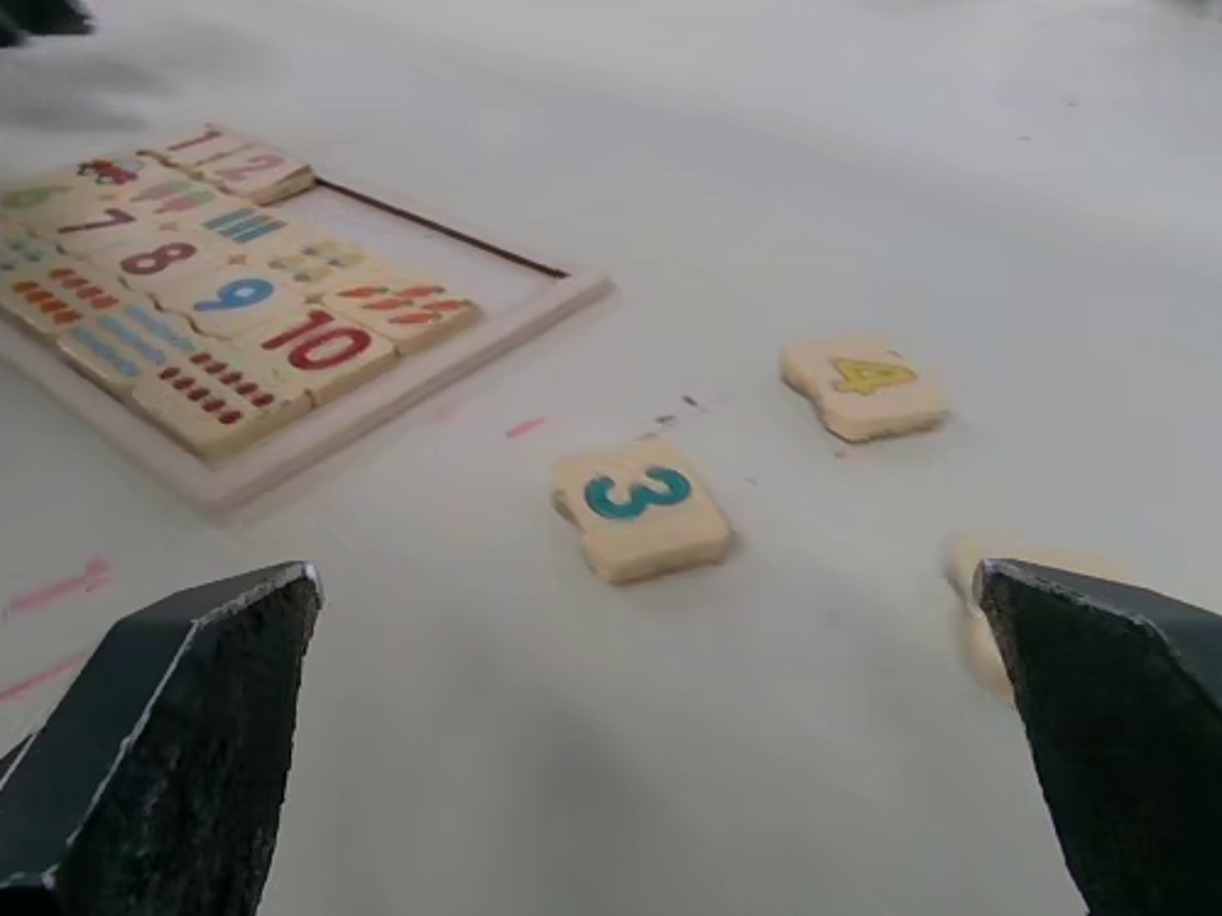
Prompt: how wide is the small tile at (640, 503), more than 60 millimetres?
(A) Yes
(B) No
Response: (B)

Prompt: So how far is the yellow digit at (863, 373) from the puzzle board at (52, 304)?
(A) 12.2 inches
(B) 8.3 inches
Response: (B)

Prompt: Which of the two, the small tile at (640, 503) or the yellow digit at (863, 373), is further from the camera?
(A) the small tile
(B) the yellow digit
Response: (B)

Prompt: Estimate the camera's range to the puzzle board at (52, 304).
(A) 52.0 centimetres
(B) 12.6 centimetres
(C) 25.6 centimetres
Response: (C)

